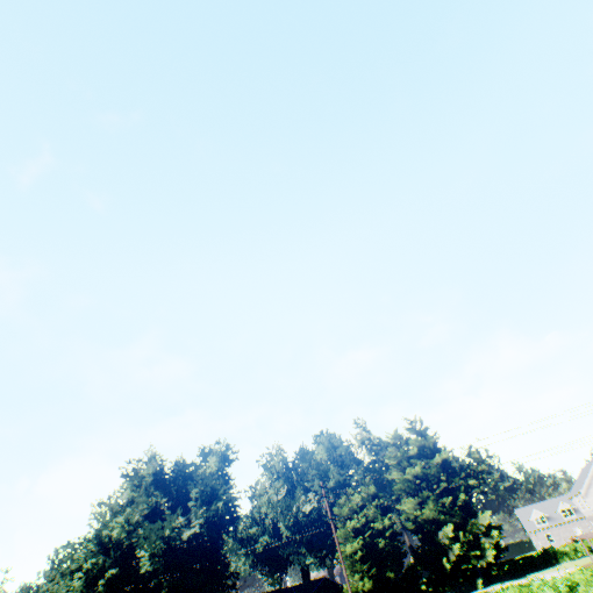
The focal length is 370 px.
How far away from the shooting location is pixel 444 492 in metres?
57.2

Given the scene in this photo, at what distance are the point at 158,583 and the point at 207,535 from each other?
665 cm

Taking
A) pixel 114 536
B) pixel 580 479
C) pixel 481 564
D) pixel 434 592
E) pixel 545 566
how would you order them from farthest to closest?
pixel 580 479 → pixel 434 592 → pixel 545 566 → pixel 481 564 → pixel 114 536

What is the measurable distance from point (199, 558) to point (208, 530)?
355cm

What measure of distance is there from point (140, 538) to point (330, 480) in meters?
30.5

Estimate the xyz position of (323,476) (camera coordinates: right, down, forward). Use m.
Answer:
(4.40, 30.92, 59.98)

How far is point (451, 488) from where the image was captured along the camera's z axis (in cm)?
5658

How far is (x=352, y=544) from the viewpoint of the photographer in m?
38.7

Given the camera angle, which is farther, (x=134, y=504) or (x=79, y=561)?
(x=134, y=504)

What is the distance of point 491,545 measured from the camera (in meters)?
50.1

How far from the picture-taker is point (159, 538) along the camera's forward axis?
3288 centimetres

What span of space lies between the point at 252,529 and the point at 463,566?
31166 millimetres

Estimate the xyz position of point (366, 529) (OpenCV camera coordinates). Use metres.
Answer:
(7.74, 26.60, 39.80)

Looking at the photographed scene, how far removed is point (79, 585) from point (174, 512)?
10.7 metres

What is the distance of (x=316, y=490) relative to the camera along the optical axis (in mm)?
62503

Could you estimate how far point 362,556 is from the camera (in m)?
37.9

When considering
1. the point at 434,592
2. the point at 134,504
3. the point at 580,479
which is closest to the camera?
the point at 134,504

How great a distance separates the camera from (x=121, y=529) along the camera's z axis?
128 ft

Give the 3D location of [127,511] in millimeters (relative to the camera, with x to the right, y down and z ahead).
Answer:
(-20687, 26811, 42642)

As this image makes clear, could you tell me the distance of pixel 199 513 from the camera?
3791cm

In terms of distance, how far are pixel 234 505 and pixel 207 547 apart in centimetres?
520

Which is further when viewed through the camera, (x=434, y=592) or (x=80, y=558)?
(x=434, y=592)

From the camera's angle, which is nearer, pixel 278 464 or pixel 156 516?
pixel 156 516
